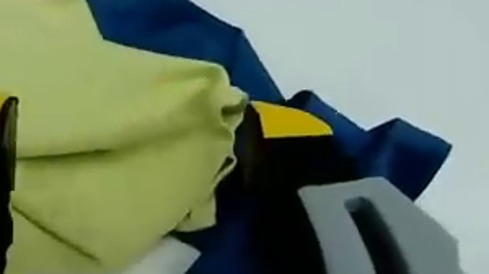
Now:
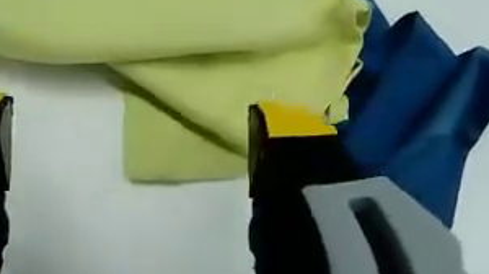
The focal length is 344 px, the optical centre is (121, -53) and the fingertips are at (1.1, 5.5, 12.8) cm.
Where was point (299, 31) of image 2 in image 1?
[163, 126]
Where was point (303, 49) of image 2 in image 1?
[168, 147]
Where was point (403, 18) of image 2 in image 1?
[293, 101]
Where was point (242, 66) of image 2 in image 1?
[103, 167]
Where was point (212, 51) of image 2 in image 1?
[72, 150]
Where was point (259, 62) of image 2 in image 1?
[121, 163]
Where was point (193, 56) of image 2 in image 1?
[53, 156]
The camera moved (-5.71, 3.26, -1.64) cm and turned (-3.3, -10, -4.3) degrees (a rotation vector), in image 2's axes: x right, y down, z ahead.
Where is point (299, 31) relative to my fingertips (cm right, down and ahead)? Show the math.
Same point in image 1: (163, 126)
Lens distortion: too large to triangulate
Depth by eye ≈ 15.7 cm
Right of the camera ≈ 9.1 cm
Down from the camera ≈ 4.4 cm
From the fingertips = (right, down, depth) − fingertips = (9.1, 4.4, 15.7) − (1.1, 5.5, 12.8) = (8.0, -1.1, 2.9) cm
Between the fingers? no
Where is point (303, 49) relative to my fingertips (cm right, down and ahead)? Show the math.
Same point in image 1: (168, 147)
Lens distortion: too large to triangulate
Depth by eye ≈ 15.5 cm
Right of the camera ≈ 9.4 cm
Down from the camera ≈ 5.3 cm
From the fingertips = (right, down, depth) − fingertips = (9.4, 5.3, 15.5) − (1.1, 5.5, 12.8) = (8.3, -0.2, 2.7) cm
Between the fingers? no
